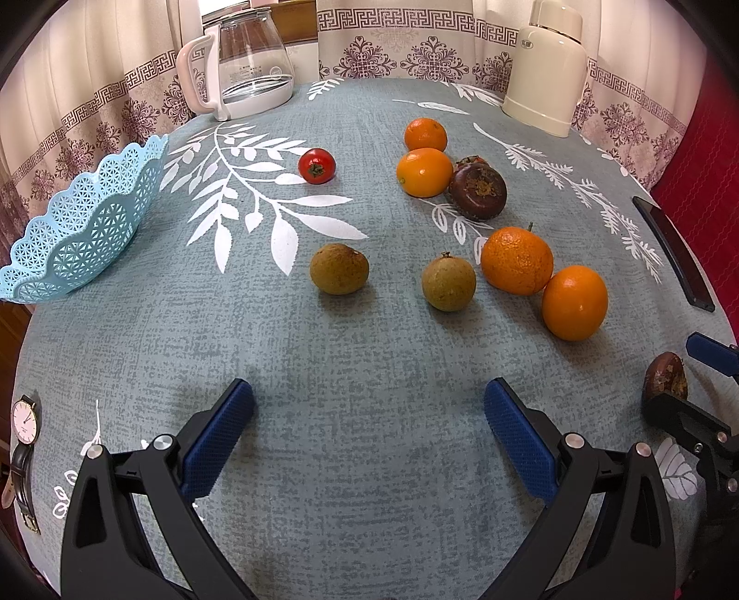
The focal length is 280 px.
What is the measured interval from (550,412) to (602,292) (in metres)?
0.064

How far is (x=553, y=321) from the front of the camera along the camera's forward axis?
0.115 metres

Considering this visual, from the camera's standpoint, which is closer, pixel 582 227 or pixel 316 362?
pixel 316 362

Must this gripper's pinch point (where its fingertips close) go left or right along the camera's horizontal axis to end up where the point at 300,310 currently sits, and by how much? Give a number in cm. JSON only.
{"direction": "left", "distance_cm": 3.2}

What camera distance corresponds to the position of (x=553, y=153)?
26.6 cm

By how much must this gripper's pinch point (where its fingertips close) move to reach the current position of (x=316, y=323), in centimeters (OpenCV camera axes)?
(-2.3, -2.5, 0.1)

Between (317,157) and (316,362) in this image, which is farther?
(317,157)

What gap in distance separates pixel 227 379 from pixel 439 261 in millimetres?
110

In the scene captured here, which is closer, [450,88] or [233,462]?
[233,462]

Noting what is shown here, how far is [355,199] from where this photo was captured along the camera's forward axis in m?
0.192

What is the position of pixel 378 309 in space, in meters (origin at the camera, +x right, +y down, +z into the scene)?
(0.005, 0.004, 0.136)

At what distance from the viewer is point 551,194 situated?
0.204 m

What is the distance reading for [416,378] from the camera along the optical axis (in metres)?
0.114

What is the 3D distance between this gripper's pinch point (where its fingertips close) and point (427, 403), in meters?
0.034

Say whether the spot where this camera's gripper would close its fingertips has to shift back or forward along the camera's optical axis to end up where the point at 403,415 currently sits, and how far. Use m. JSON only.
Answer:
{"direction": "back", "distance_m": 0.025}

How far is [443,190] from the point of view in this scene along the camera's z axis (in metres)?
0.186

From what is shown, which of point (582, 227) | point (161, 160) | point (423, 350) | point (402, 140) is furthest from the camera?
point (402, 140)

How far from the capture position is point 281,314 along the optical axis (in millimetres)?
134

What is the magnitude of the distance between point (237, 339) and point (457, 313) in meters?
0.107

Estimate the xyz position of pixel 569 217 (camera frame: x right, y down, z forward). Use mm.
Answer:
(170, -71, 187)

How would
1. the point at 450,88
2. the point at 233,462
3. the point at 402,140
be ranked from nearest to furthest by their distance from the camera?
the point at 233,462 → the point at 402,140 → the point at 450,88

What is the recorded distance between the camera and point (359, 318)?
13.3 cm

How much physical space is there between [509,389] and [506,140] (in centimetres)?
30.5

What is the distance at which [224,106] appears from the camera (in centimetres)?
32.5

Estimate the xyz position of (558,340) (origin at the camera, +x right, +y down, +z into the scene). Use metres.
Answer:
(0.098, 0.020, 0.121)

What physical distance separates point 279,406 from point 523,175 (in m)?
0.269

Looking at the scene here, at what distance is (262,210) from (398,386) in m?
0.152
